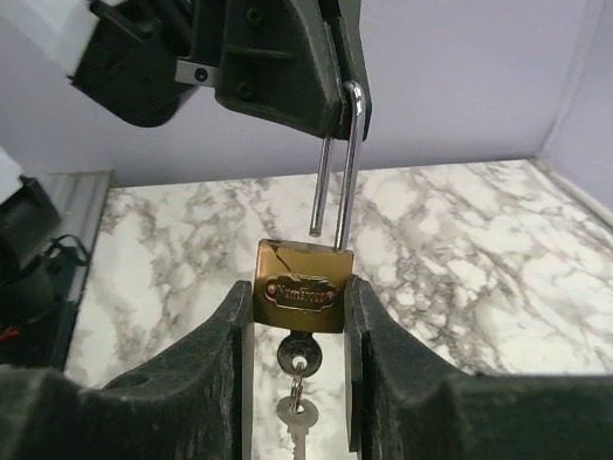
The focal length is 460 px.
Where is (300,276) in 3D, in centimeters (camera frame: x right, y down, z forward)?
(-0.2, 1.4, 14.0)

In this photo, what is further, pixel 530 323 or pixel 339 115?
pixel 530 323

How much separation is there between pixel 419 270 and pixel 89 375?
0.38 metres

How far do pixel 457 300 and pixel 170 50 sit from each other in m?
0.41

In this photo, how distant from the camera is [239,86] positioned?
0.20 metres

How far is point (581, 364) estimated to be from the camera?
1.505ft

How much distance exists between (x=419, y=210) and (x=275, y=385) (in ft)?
2.06

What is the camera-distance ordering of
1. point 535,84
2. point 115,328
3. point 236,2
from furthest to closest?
point 535,84 → point 115,328 → point 236,2

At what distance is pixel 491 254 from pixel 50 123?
640 mm

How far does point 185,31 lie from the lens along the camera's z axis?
0.27m

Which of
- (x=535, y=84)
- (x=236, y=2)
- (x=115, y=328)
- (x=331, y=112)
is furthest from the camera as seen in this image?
(x=535, y=84)

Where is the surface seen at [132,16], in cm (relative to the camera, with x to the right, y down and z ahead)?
(-10.4, -12.7, 27.8)

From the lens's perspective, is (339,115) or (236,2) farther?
(236,2)

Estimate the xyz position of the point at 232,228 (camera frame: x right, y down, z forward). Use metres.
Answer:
(-0.099, -0.002, 0.625)

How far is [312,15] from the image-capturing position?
0.16 meters

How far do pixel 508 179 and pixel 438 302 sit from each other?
0.34 metres

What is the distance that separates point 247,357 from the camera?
86mm

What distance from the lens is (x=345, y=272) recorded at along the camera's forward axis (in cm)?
14.3

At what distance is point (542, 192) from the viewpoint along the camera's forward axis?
725 mm

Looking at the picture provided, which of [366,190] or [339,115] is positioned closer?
[339,115]

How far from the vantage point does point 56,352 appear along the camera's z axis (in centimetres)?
44.9

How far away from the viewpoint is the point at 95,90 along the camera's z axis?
29.7 cm

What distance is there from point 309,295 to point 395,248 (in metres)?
0.48
